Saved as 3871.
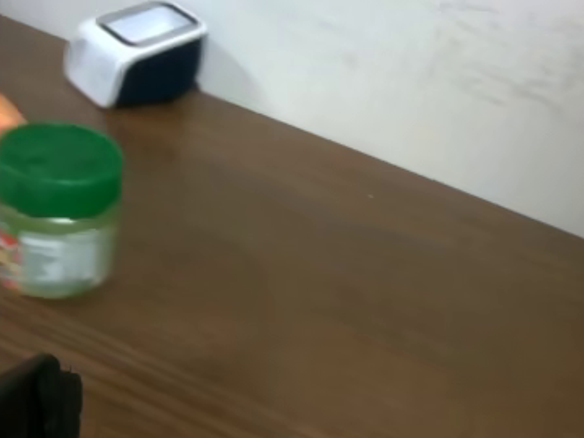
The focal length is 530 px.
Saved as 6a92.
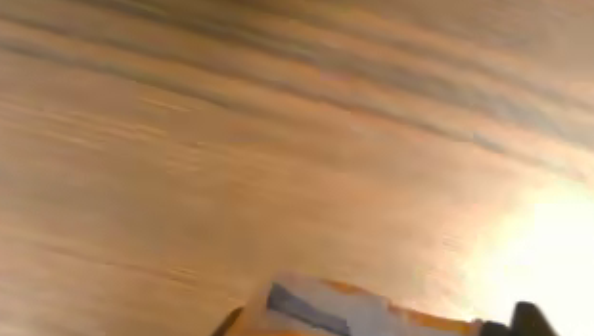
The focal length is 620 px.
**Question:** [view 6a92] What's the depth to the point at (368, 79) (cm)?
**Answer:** approximately 16.2 cm

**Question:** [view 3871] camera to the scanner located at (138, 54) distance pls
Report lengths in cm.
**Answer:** approximately 51.2 cm

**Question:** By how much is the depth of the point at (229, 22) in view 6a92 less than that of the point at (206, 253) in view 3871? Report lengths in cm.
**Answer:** 23.3 cm

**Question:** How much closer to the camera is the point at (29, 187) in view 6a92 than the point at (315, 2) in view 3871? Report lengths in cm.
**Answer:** 36.6 cm

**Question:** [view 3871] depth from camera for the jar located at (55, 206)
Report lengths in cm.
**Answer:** approximately 27.8 cm

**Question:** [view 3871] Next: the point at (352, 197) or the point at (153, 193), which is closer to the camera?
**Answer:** the point at (153, 193)

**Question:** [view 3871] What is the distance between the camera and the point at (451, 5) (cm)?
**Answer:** approximately 53.3 cm

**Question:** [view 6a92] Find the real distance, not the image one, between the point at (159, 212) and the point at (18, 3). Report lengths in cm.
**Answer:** approximately 7.2 cm

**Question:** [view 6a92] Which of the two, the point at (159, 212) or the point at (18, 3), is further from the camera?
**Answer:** the point at (159, 212)

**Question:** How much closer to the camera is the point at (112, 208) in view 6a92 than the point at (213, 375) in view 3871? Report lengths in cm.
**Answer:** 10.5 cm

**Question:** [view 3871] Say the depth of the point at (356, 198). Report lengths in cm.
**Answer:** approximately 52.8 cm

